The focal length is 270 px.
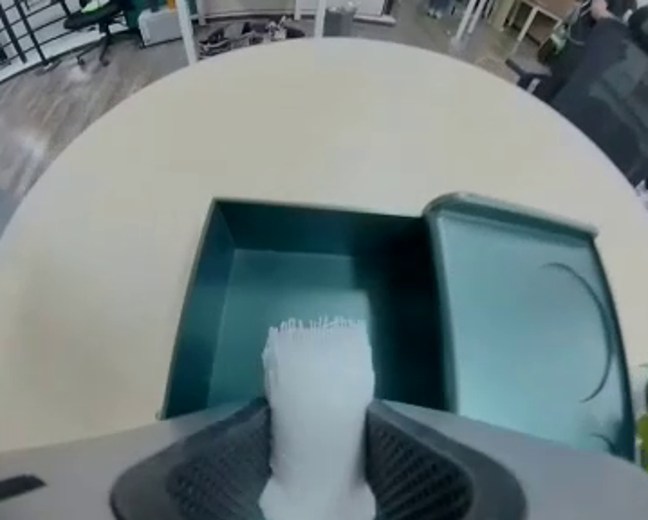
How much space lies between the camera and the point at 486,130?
0.338 m

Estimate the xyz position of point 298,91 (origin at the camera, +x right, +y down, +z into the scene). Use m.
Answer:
(-0.032, -0.220, 0.322)

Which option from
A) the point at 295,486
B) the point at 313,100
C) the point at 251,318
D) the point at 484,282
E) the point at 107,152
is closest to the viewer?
the point at 295,486

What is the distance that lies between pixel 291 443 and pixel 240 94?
0.366 meters

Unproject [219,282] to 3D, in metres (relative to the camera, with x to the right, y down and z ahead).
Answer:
(-0.078, 0.017, 0.194)

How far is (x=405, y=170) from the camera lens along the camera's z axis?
0.274m

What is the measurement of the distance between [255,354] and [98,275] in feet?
0.488

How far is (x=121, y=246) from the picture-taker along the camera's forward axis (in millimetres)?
199

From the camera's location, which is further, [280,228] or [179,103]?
[179,103]

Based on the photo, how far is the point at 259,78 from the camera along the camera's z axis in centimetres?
32.9

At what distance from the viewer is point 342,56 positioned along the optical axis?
386 mm

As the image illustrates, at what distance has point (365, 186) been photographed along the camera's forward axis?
0.257 meters

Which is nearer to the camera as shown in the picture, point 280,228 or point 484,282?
point 484,282

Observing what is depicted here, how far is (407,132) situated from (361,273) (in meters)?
0.199

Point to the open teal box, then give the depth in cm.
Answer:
(260,264), 21.7 cm

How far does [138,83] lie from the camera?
155.3 centimetres

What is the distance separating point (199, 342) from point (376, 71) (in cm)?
43.9

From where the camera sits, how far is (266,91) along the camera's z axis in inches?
12.44
